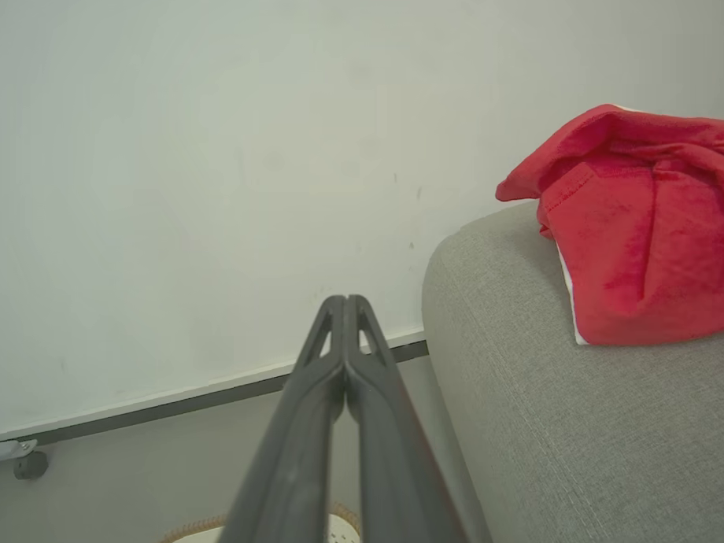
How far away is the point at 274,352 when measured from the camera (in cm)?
78.0

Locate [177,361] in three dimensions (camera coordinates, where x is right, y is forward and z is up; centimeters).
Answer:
(-38.1, 78.3, -18.7)

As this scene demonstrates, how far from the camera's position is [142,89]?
0.567 meters

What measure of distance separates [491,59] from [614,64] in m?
0.185

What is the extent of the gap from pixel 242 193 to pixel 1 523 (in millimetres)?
833

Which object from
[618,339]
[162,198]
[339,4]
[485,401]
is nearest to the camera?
[618,339]

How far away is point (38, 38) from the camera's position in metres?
0.529

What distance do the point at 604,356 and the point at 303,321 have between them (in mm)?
563

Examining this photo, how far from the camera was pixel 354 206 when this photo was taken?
65.4 cm

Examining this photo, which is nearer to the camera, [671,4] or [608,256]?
[608,256]

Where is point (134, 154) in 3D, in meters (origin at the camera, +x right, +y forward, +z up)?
(-0.353, 0.607, 0.182)

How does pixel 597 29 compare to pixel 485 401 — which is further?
pixel 597 29

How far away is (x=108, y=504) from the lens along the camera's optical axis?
27.01 inches

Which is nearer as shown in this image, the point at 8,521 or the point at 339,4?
the point at 339,4

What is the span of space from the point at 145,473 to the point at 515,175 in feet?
2.762

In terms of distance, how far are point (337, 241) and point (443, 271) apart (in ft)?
0.836

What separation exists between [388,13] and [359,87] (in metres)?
0.098

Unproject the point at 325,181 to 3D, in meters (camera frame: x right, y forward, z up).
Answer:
(-0.058, 0.635, 0.146)

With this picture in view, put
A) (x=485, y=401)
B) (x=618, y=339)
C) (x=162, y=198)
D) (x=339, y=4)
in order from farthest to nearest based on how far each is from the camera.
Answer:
(x=162, y=198), (x=339, y=4), (x=485, y=401), (x=618, y=339)

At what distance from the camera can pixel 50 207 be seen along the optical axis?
63.8 centimetres

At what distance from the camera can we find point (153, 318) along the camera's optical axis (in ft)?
2.415

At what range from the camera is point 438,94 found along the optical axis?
1.913 ft

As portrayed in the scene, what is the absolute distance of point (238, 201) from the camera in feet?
2.112
